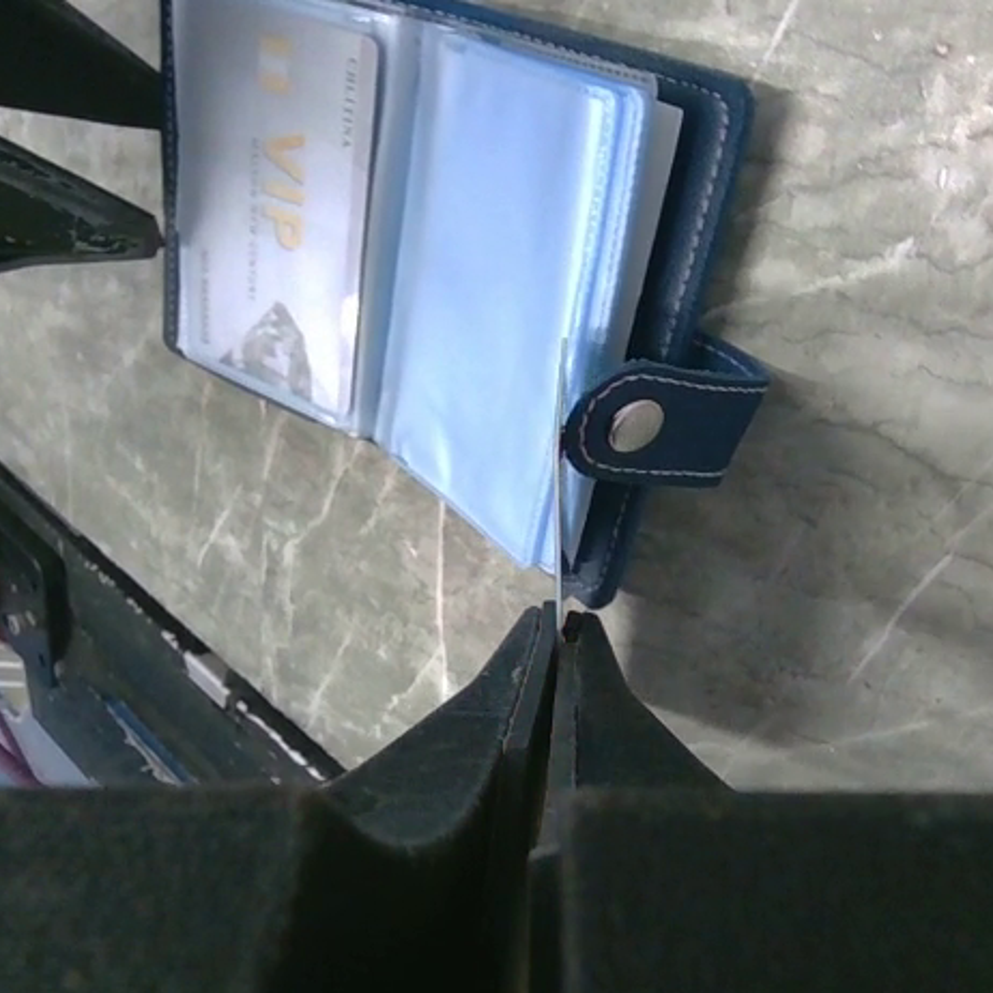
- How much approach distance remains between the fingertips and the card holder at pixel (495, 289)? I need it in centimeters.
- 7.1 centimeters
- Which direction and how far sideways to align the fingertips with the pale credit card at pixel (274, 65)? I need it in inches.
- left by 2.6 inches
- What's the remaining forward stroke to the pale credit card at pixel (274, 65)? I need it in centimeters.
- 12.6 centimeters
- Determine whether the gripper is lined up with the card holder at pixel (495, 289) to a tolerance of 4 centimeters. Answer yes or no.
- yes
